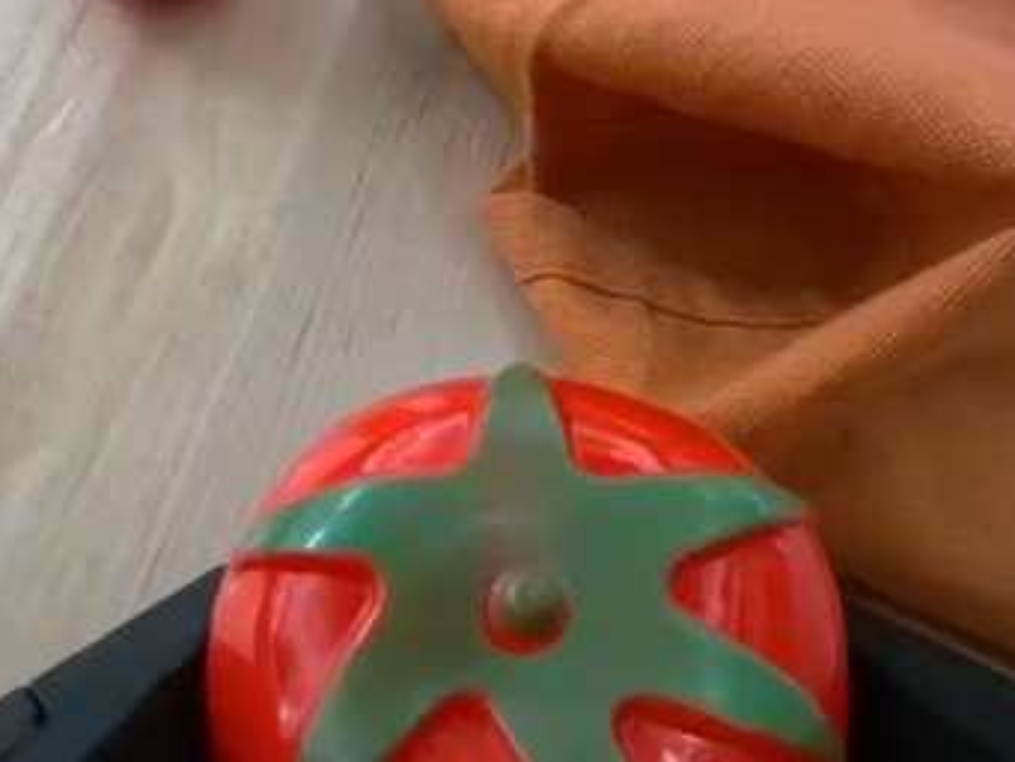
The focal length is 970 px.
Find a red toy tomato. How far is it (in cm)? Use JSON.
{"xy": [528, 683], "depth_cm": 7.2}
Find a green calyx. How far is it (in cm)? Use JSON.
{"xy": [528, 543], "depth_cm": 7.7}
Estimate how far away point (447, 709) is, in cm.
7.2
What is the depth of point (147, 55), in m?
0.14
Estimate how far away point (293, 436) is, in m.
0.12
